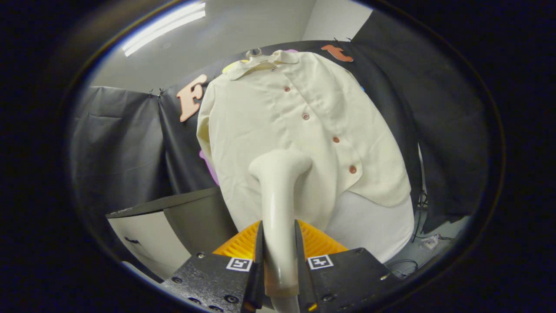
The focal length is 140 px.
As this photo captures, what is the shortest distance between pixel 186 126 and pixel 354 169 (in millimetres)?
848

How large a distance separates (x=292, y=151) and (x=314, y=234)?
177 millimetres

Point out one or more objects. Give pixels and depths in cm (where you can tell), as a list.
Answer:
- cream garment steamer (278, 191)
- cream button-up shirt (278, 122): 28.5 cm
- ceiling light strip (165, 28)
- small white plug (428, 244)

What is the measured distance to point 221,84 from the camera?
0.327m

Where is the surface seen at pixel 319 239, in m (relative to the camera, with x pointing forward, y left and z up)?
(0.098, -0.031, -0.073)

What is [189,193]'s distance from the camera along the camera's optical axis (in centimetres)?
18.8

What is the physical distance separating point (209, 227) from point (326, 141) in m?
0.274

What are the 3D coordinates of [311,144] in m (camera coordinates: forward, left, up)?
(0.265, -0.058, 0.040)

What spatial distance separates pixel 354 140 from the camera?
26.7 cm

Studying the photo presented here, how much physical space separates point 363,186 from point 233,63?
104.4cm

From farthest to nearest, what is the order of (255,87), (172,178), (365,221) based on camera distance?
(172,178)
(255,87)
(365,221)

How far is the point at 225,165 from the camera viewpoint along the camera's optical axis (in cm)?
27.2

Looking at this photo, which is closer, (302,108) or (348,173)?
(348,173)

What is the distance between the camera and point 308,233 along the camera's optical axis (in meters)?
0.112

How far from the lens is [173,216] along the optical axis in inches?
5.25

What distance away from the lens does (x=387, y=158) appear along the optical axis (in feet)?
0.796

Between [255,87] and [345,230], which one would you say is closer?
[345,230]

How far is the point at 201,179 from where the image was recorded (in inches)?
26.16
